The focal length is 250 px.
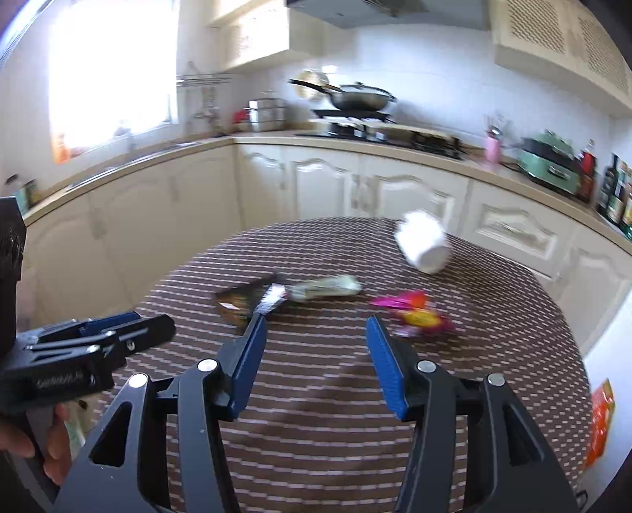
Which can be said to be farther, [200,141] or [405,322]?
[200,141]

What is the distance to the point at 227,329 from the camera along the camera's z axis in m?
0.23

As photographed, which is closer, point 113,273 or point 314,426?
point 314,426

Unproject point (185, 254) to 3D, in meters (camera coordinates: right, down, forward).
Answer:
(-0.744, -0.014, 1.267)

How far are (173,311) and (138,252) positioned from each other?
1075 millimetres

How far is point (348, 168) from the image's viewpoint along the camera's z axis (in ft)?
2.99

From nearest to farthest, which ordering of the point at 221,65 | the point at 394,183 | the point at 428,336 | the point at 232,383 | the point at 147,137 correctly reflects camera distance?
the point at 232,383 < the point at 428,336 < the point at 394,183 < the point at 147,137 < the point at 221,65

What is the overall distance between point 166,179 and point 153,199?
125 millimetres

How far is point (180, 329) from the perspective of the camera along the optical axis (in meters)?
0.22

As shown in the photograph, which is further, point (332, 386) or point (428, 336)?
point (428, 336)

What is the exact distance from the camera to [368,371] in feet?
0.61

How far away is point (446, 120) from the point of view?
1.00 meters

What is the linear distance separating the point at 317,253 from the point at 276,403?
8.74 inches

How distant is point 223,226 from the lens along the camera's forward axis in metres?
1.43

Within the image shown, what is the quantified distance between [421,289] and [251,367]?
0.24 metres

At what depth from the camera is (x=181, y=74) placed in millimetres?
1212

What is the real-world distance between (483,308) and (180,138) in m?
1.94

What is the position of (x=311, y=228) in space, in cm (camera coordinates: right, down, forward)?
(-0.8, -4.8, 41.6)

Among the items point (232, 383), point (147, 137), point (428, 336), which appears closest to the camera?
point (232, 383)

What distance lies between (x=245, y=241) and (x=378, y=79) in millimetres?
1319

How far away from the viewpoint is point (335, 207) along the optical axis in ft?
3.42

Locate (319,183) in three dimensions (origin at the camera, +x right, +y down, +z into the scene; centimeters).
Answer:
(1.6, -31.4, 103.4)

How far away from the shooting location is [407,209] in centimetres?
83.5
